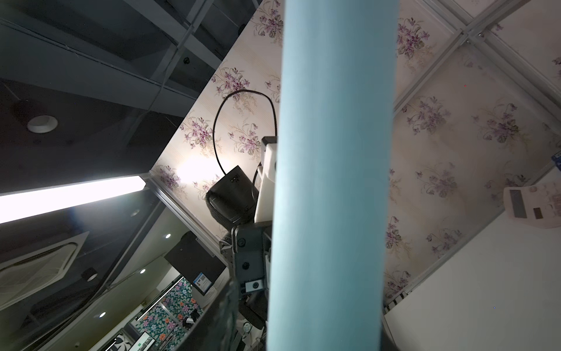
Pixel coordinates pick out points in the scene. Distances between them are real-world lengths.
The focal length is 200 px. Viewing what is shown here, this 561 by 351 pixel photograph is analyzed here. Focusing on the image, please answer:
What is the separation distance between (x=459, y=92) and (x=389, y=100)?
76.7 centimetres

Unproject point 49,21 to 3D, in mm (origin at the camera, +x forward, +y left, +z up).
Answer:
(1652, 1960, 1195)

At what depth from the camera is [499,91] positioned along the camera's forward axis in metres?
0.582

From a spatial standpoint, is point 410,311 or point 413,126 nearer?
point 410,311

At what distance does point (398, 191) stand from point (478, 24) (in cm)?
46.8

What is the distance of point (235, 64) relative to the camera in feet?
2.292

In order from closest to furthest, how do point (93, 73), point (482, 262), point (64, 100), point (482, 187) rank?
point (482, 262) → point (482, 187) → point (93, 73) → point (64, 100)

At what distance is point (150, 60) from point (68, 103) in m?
0.903

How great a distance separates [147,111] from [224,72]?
2498mm

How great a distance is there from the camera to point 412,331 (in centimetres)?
51.3

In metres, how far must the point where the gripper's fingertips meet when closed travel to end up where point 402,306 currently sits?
0.688

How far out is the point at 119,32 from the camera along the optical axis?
2.105 metres

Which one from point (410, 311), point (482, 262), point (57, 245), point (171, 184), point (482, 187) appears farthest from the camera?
point (57, 245)

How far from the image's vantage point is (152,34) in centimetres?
221.9

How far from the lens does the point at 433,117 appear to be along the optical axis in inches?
24.50

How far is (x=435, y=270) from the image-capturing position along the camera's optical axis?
598 mm

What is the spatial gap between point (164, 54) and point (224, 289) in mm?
2844

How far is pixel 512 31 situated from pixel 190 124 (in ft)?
3.244

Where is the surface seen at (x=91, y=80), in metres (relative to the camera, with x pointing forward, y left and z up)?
(1.773, 1.730, 0.785)

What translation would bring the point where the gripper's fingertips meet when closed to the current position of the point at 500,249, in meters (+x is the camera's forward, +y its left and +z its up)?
(0.379, -0.527, -0.119)

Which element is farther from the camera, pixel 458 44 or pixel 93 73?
pixel 93 73

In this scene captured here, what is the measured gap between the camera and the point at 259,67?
688 millimetres

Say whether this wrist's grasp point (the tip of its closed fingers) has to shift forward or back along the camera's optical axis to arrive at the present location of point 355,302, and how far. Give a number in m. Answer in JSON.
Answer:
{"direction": "back", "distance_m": 0.031}

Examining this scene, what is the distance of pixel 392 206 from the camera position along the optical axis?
2.204 ft

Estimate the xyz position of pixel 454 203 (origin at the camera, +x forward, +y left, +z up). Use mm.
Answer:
(635, -556, -88)

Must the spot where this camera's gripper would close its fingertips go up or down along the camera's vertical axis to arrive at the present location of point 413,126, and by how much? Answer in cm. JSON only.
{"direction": "up", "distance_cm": 19.5}

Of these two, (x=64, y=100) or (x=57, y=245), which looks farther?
(x=57, y=245)
